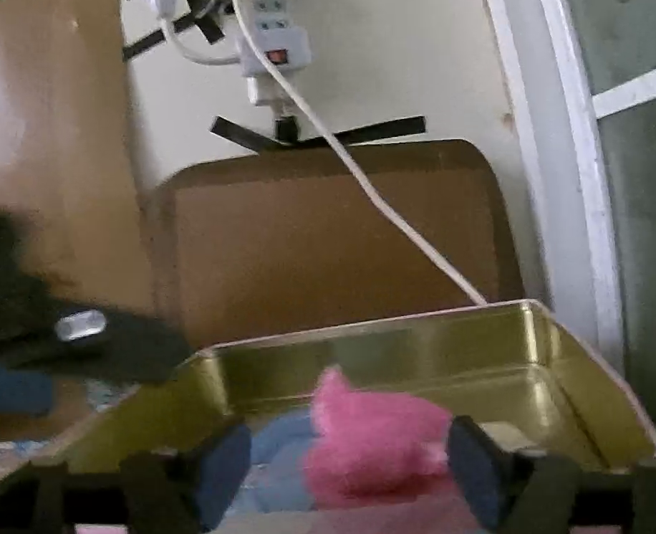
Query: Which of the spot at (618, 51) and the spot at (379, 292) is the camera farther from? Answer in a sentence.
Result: The spot at (379, 292) is further.
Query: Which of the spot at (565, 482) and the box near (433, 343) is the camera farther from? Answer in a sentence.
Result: The box near (433, 343) is further.
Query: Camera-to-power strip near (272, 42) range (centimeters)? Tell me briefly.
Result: About 45.5 cm.
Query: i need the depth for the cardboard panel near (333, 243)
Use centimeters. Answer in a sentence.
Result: It's about 49.3 cm away.
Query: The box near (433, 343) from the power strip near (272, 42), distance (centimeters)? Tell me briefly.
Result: Looks like 30.3 cm.
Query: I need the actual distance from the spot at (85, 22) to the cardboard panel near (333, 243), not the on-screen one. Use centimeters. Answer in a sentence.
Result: My estimate is 37.1 cm.
